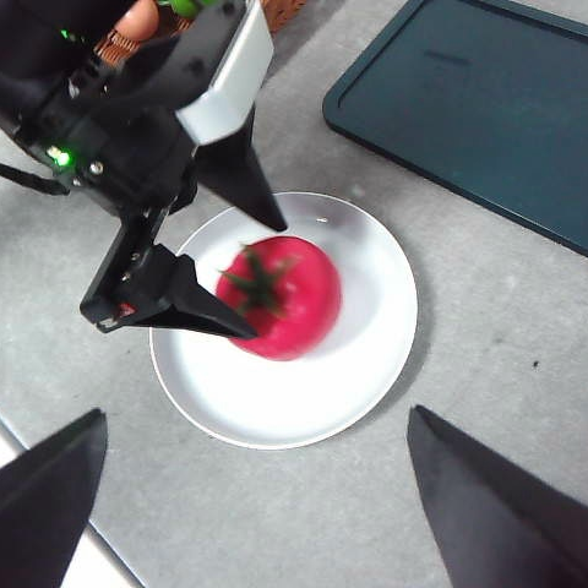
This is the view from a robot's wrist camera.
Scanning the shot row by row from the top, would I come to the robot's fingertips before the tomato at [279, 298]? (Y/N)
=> N.
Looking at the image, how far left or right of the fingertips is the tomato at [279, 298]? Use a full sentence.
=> Lining my fingers up with the tomato at [279, 298] takes a sideways move of 1.3 centimeters to the right.
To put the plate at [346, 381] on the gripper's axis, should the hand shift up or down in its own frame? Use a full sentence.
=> In the end effector's frame, the vertical direction toward the plate at [346, 381] is down.
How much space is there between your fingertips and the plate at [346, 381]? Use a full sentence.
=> Distance from the claw tips to the plate at [346, 381] is estimated at 24.0 centimeters.
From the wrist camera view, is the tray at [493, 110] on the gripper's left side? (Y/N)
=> N.
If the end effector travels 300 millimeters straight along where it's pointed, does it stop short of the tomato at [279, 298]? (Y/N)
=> N.
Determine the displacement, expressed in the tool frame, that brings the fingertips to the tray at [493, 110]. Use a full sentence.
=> In the gripper's own frame, the offset from the fingertips to the tray at [493, 110] is 17.1 centimeters to the right, 4.9 centimeters up and 31.9 centimeters forward.
